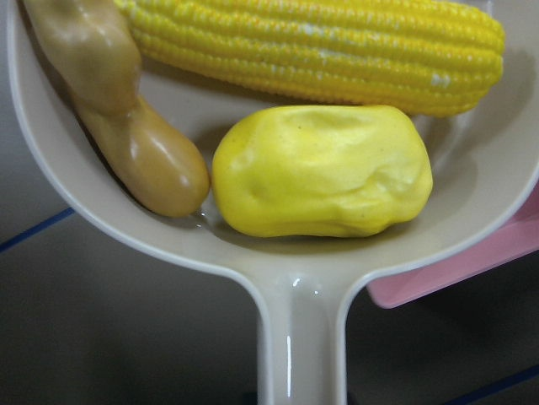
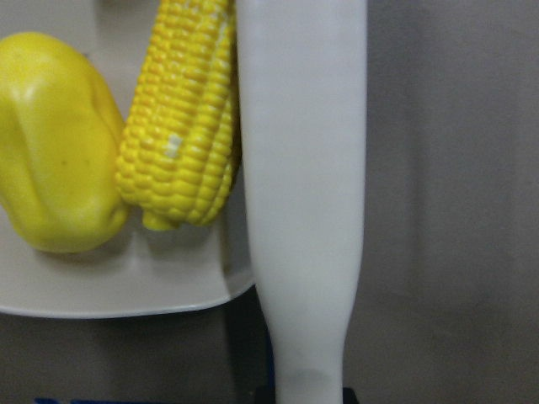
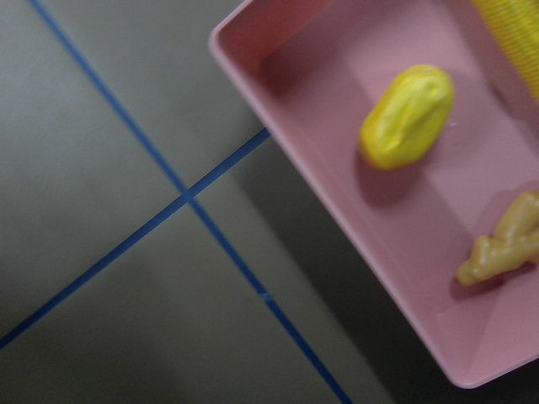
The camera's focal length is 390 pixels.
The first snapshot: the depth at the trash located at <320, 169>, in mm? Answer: 152 mm
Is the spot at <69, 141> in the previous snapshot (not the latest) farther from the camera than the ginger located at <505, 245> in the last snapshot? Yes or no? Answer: no
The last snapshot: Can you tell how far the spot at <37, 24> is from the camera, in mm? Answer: 412 mm
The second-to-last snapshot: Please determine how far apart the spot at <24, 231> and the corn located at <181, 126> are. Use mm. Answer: 88 mm
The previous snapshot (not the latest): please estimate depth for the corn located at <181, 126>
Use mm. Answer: 146 mm
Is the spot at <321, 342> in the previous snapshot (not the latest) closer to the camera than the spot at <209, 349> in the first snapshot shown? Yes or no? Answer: yes
